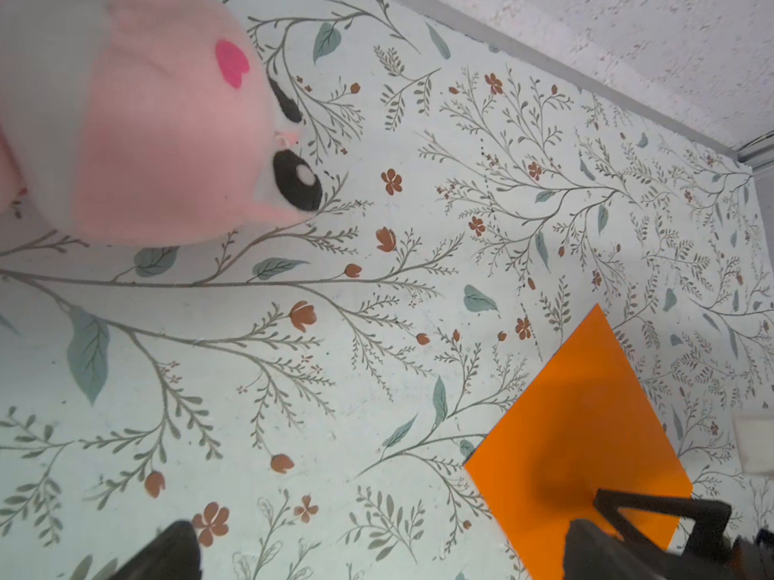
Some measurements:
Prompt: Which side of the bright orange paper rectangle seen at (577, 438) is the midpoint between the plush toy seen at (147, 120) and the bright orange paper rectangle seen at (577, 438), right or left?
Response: left

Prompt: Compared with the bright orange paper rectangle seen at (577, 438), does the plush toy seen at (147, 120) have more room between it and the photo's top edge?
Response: no

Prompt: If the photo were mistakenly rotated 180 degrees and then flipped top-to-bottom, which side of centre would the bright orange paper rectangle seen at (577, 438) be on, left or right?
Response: left

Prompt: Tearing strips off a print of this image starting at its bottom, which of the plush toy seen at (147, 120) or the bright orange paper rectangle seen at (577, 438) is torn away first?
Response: the bright orange paper rectangle

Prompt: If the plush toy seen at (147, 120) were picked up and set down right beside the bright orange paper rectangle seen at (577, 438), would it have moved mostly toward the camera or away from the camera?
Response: away from the camera

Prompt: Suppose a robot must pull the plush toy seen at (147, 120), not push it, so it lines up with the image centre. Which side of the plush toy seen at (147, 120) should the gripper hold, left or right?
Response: right

